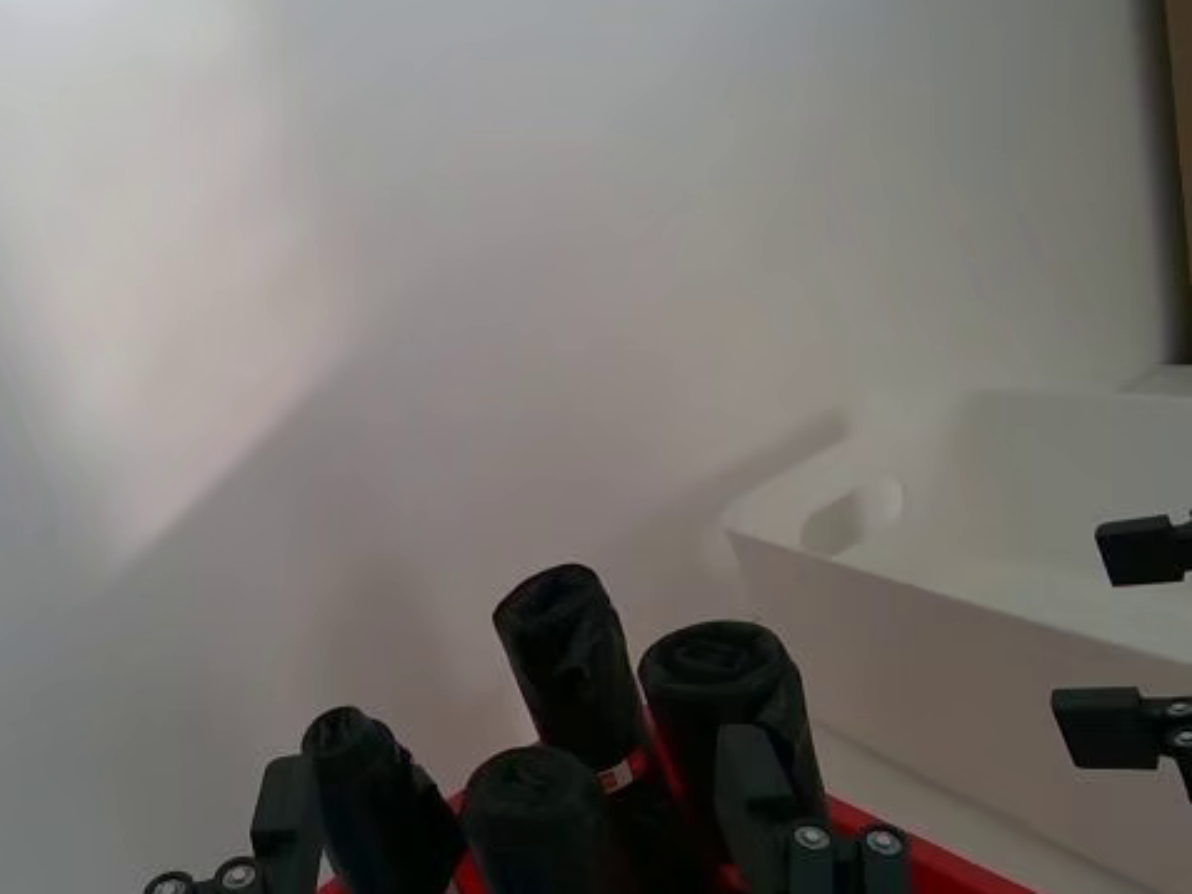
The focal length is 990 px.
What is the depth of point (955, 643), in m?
0.38
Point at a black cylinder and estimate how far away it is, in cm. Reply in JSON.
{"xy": [548, 850], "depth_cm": 25.2}
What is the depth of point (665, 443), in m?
0.58
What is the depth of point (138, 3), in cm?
43.3
